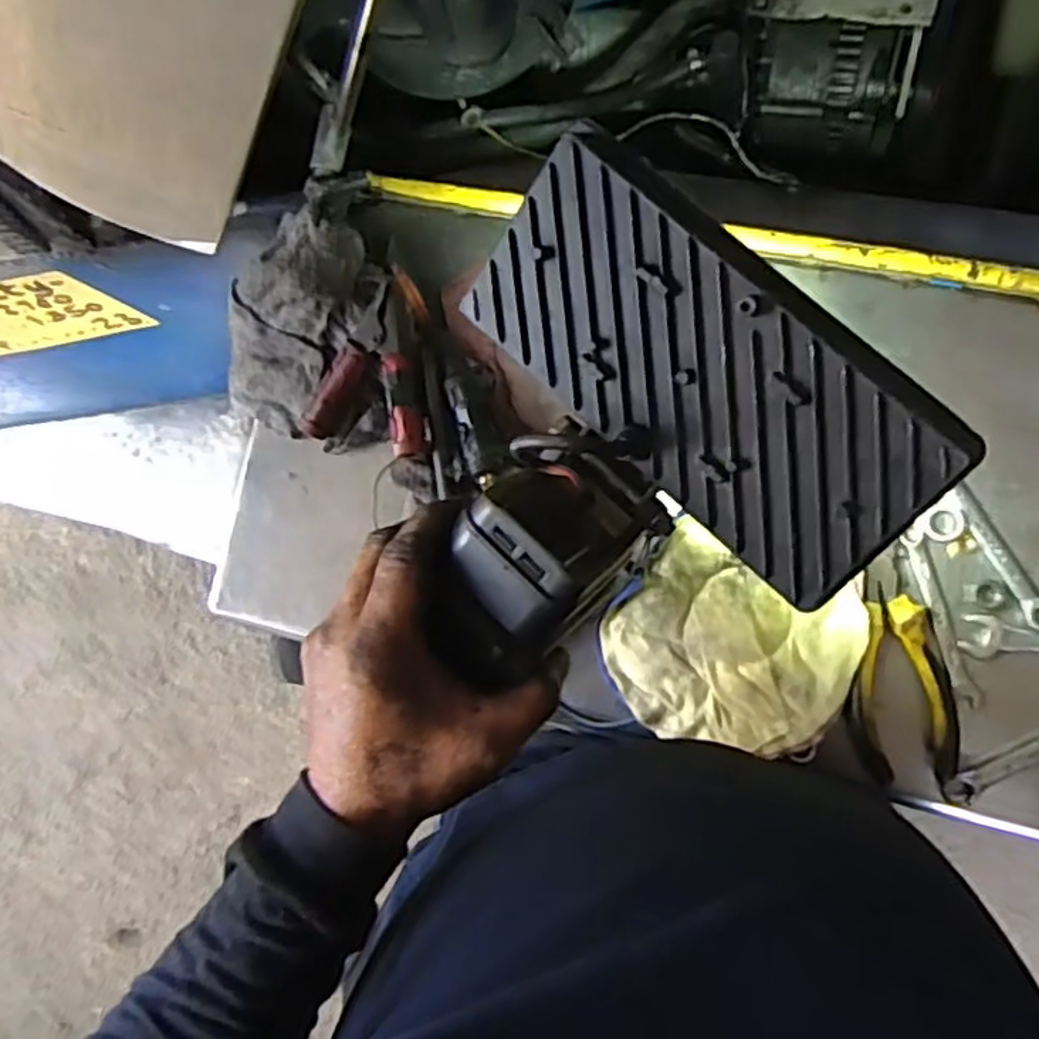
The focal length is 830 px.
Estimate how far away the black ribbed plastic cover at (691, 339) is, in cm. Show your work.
Edge pixels: (520, 210), (906, 530)
Physical size parallel to the image plane: about 21.5 cm
Size in the image = sqrt((906 - 520)^2 + (530 - 210)^2) = 501 px
Depth = focal length * physical size / size in the image = 830 * 21.5 / 501 = 35.6 cm
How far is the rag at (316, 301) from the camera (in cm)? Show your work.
Edge pixels: (333, 205), (342, 448)
Physical size parallel to the image plane: about 16.9 cm
Size in the image = sqrt((342 - 333)^2 + (448 - 205)^2) = 243 px
Depth = focal length * physical size / size in the image = 830 * 16.9 / 243 = 57.7 cm
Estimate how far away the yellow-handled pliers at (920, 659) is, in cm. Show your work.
Edge pixels: (916, 600), (887, 787)
Physical size parallel to the image plane: about 11.2 cm
Size in the image = sqrt((916 - 887)^2 + (787 - 600)^2) = 189 px
Depth = focal length * physical size / size in the image = 830 * 11.2 / 189 = 49.2 cm
